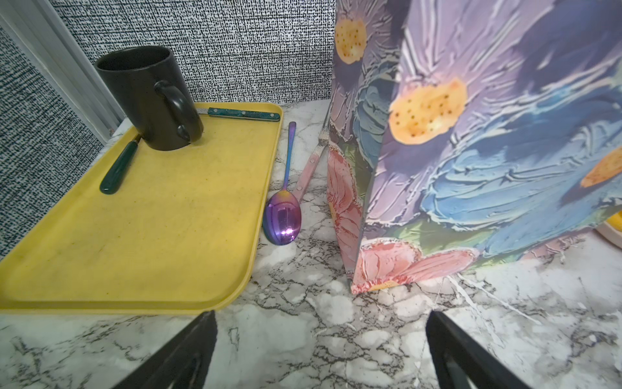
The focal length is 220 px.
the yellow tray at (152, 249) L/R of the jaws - left
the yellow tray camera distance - 206 mm
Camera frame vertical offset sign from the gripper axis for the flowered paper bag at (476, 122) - up
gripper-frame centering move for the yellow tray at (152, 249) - left by 157 mm / down by 45 mm
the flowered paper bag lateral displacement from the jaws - right by 60 mm
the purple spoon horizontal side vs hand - left
